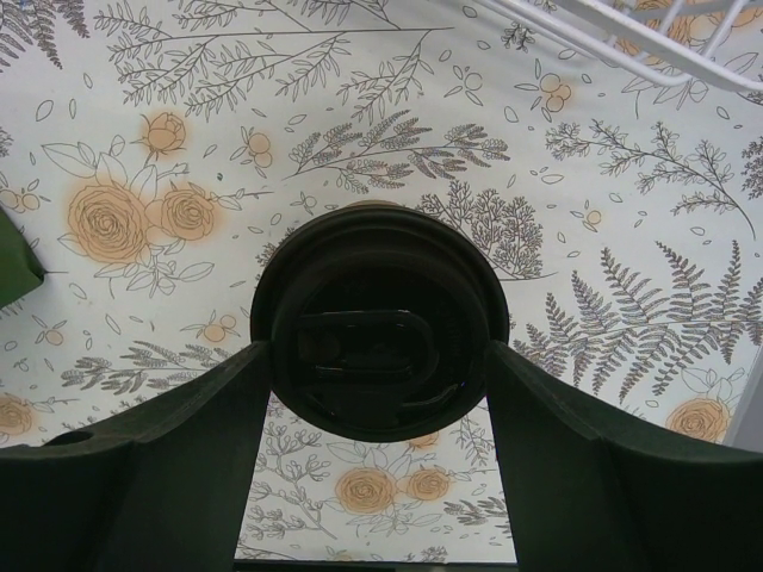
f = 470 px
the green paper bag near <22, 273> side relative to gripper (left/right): left
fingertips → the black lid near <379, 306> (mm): 15
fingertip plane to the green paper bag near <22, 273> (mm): 71
